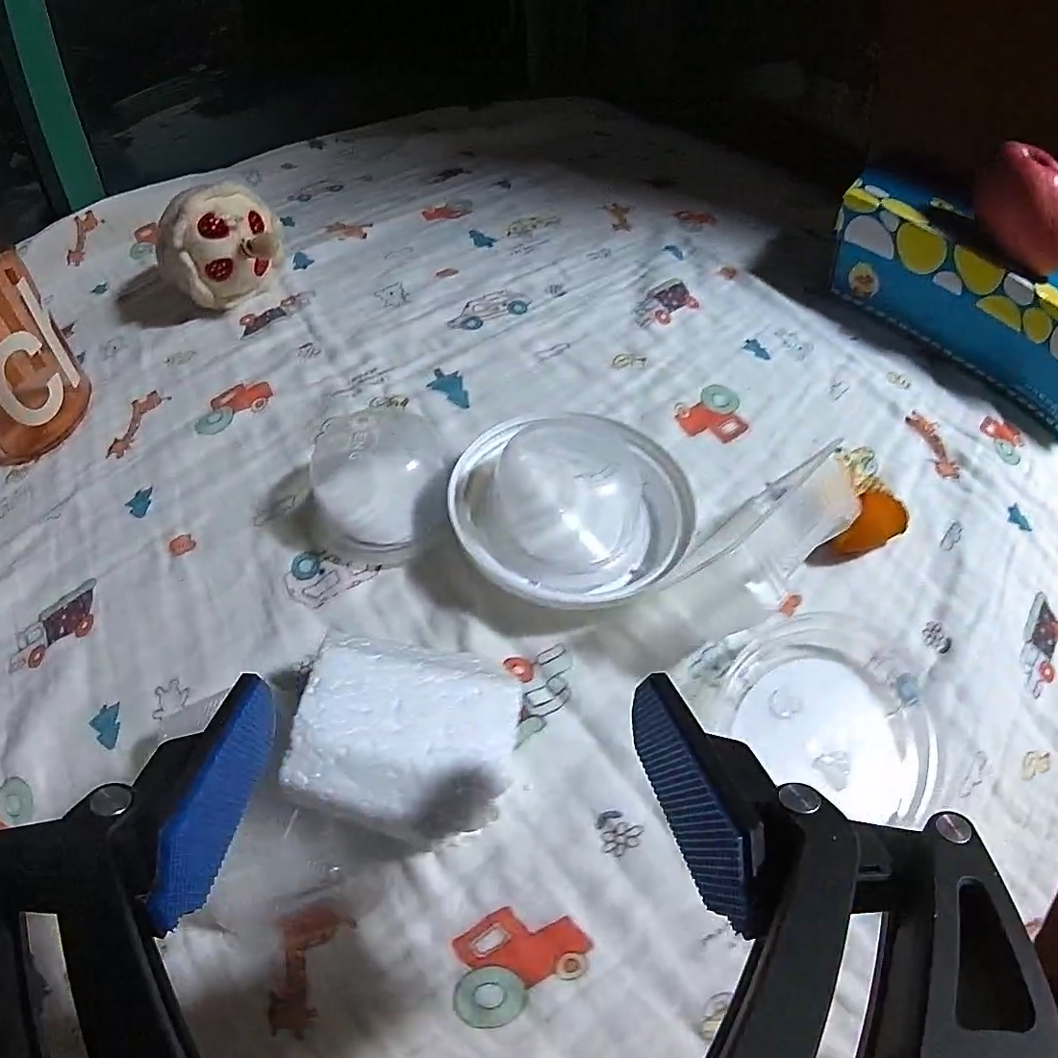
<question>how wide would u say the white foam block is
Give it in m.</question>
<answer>0.059 m</answer>
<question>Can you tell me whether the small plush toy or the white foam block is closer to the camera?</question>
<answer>The white foam block</answer>
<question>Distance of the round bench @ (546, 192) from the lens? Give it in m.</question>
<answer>0.436 m</answer>
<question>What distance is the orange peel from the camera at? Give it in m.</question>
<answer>0.195 m</answer>
